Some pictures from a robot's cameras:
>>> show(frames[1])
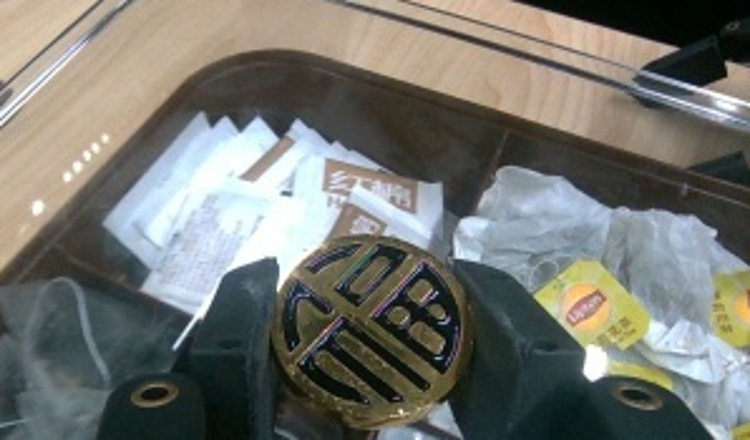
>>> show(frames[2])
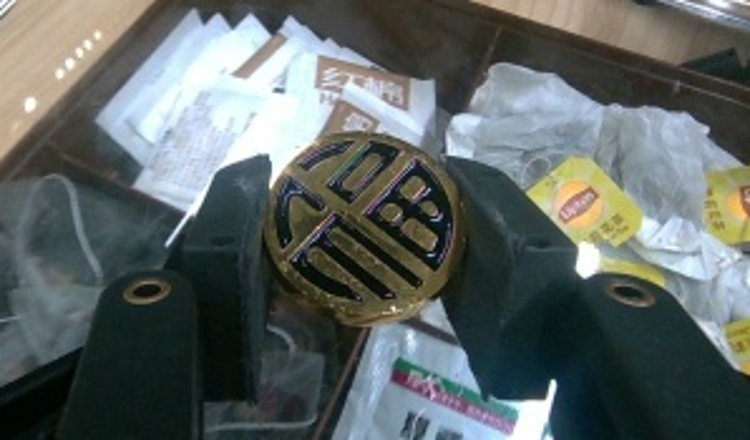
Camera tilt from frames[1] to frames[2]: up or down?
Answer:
down
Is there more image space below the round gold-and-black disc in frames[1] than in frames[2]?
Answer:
no
